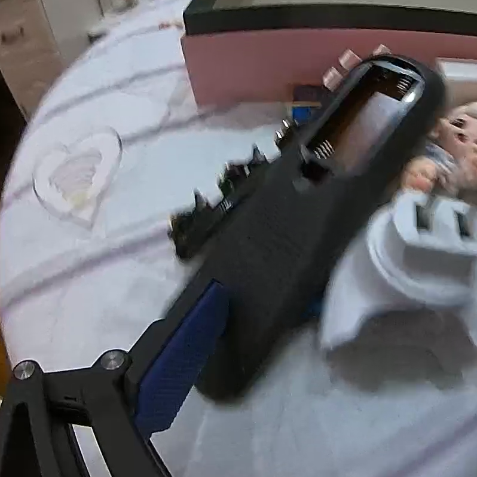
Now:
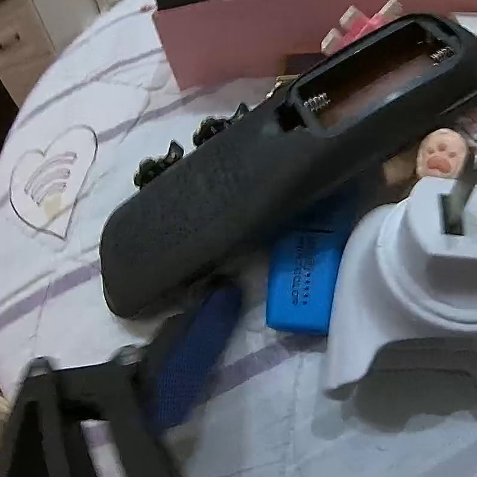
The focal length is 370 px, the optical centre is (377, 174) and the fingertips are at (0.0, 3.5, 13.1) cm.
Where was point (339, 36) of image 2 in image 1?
[338, 74]
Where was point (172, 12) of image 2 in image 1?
[195, 40]
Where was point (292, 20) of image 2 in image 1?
[298, 55]
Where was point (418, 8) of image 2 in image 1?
[405, 52]
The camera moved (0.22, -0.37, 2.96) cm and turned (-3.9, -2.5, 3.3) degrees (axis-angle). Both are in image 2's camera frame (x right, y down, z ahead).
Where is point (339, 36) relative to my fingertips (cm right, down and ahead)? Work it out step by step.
In image 1: (338, 74)
Lens distortion: too large to triangulate
Depth ≈ 13.1 cm
Right of the camera ≈ -1.4 cm
Down from the camera ≈ -5.2 cm
From the fingertips = (right, down, depth) − fingertips = (-1.4, -5.2, 13.1) − (0.0, 3.5, 13.1) = (-1.4, -8.7, 0.0) cm
Between the fingers? no
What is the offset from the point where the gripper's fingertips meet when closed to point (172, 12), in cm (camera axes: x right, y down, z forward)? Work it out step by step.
In image 1: (195, 40)
Lens distortion: too large to triangulate
Depth ≈ 13.4 cm
Right of the camera ≈ -9.1 cm
Down from the camera ≈ -7.2 cm
From the fingertips = (right, down, depth) − fingertips = (-9.1, -7.2, 13.4) − (0.0, 3.5, 13.1) = (-9.1, -10.7, 0.3) cm
Between the fingers? no
